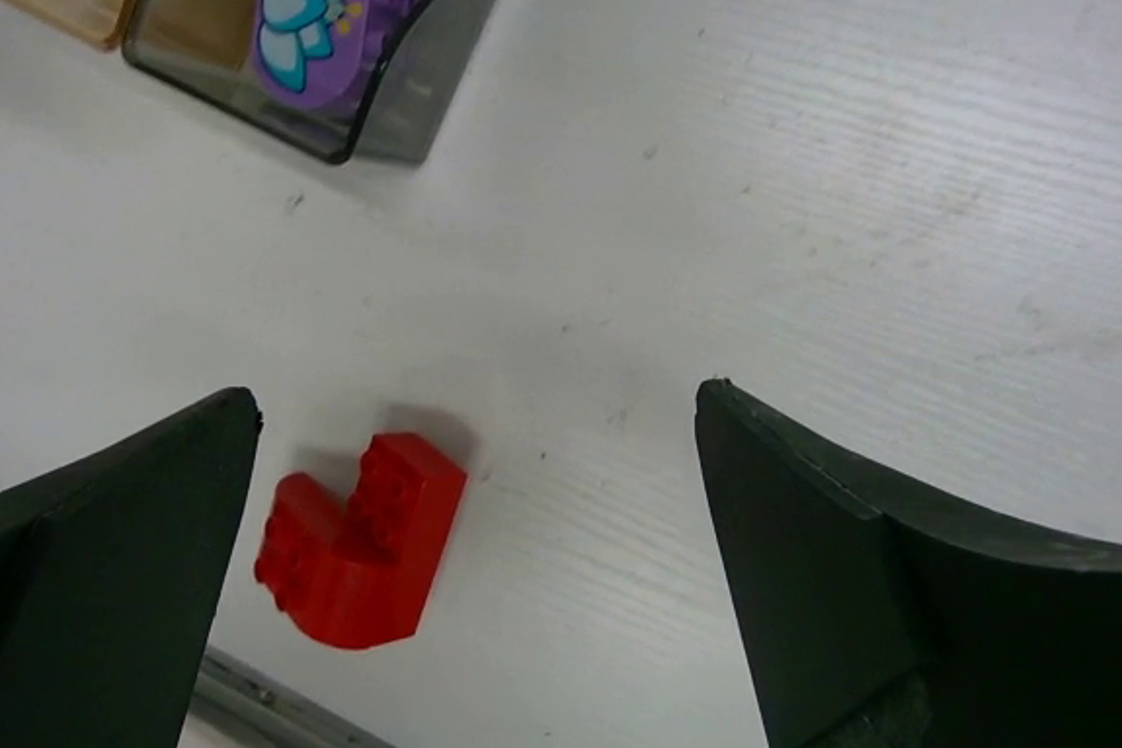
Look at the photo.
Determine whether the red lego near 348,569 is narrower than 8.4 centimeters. yes
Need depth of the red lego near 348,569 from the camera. around 24.4 centimeters
